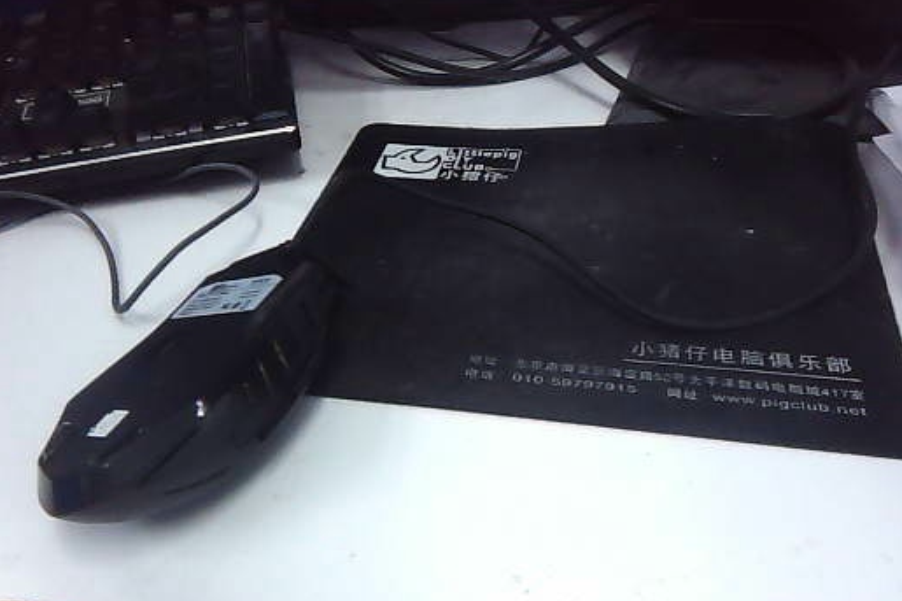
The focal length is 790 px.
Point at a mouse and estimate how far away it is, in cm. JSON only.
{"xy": [176, 416], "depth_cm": 22.0}
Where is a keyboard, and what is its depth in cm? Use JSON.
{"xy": [76, 97], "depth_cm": 39.9}
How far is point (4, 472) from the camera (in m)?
0.27
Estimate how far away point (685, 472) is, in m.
0.26
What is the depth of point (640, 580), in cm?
23.0
